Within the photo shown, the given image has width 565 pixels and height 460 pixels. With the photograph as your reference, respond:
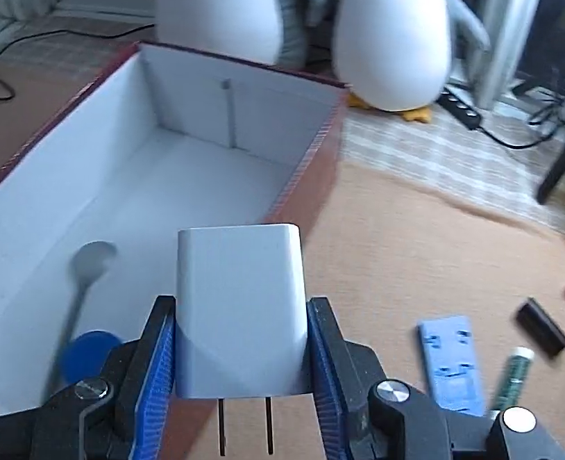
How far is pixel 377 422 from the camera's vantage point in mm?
77

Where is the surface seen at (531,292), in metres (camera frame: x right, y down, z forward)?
(0.206, 0.055, 0.309)

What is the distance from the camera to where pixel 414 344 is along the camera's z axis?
11.35 inches

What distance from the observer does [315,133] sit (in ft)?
1.099

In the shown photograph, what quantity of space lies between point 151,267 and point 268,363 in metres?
0.235

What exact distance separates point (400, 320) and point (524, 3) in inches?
12.87

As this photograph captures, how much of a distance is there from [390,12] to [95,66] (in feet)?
1.221

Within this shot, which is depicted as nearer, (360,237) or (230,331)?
(230,331)

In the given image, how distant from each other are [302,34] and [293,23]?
0.056ft

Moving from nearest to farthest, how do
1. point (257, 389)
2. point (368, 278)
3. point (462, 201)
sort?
point (257, 389), point (368, 278), point (462, 201)

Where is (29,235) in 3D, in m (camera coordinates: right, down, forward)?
(-0.196, 0.007, 0.292)

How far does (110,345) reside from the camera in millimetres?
266

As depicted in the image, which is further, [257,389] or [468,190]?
[468,190]

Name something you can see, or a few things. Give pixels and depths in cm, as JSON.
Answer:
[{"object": "black stick", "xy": [543, 328], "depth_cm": 27.9}, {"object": "green-capped tube", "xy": [513, 376], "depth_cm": 25.8}, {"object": "white wall charger", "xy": [237, 314], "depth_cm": 11.0}]

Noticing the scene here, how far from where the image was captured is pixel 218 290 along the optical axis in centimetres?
11.2

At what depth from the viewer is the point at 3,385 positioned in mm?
254

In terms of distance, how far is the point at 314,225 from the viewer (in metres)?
0.345

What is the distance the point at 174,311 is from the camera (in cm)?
11.2
